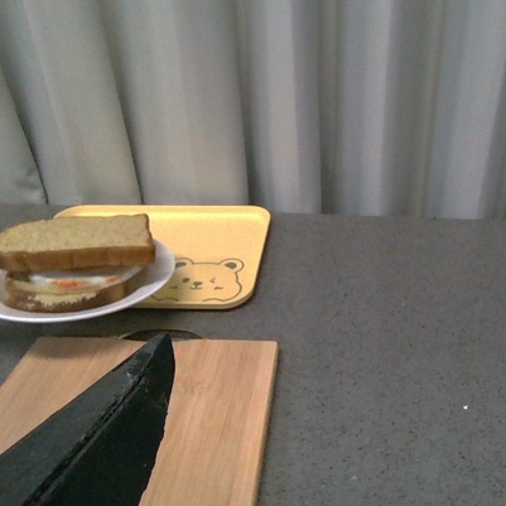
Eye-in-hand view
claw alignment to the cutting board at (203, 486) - Left by 0.10 m, then down by 0.26 m
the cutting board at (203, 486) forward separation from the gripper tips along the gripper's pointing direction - 0.14 m
